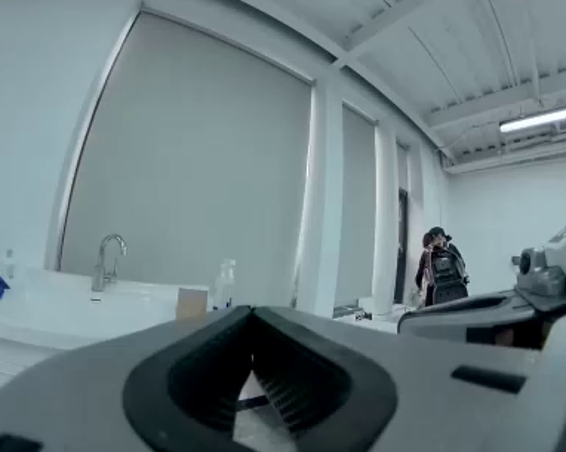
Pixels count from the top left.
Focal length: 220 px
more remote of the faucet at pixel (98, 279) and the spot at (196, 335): The faucet at pixel (98, 279).
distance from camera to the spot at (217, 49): 1.3 m.
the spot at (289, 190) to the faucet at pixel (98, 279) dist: 1.3 m.
